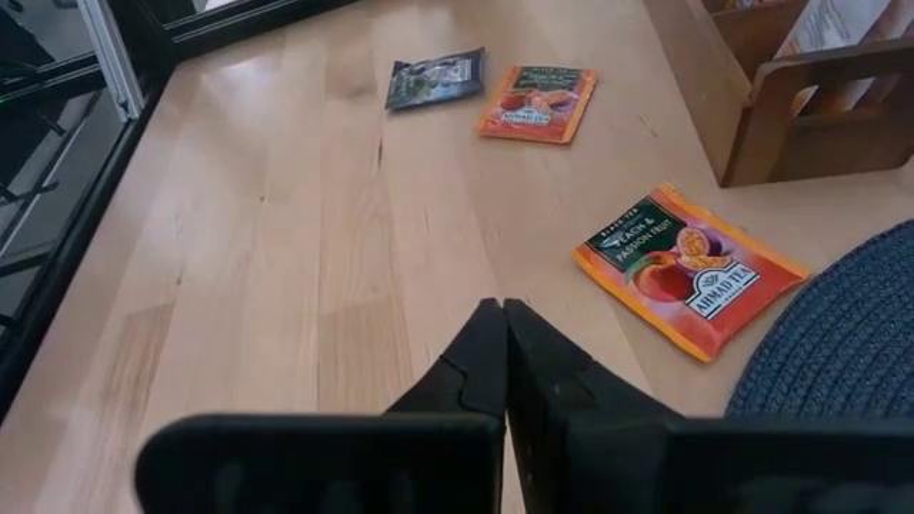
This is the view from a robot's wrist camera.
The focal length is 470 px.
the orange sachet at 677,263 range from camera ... 20.8 cm.
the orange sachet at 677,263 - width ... 7.3 cm.
